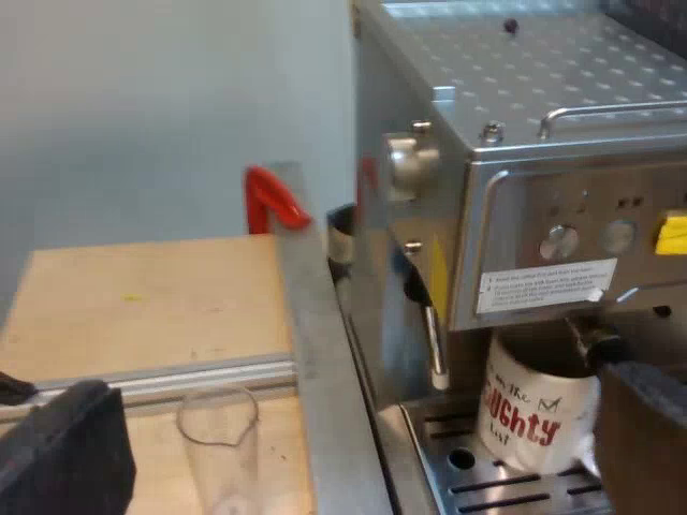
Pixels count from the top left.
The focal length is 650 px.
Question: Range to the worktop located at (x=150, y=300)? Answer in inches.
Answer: The z-distance from the camera to the worktop located at (x=150, y=300) is 26.8 in.

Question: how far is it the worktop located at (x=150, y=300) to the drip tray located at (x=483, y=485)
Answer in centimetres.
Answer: The vector from the worktop located at (x=150, y=300) to the drip tray located at (x=483, y=485) has a length of 39.5 cm.

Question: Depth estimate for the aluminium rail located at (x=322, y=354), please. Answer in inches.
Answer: Seen from the camera, the aluminium rail located at (x=322, y=354) lies at a depth of 21.8 in.

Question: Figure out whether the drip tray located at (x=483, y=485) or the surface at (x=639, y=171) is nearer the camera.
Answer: Of the surface at (x=639, y=171) and the drip tray located at (x=483, y=485), nearest the camera position is the surface at (x=639, y=171).

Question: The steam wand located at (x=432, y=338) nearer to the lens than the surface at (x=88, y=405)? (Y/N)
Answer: N.

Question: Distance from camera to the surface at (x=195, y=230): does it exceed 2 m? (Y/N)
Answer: N.

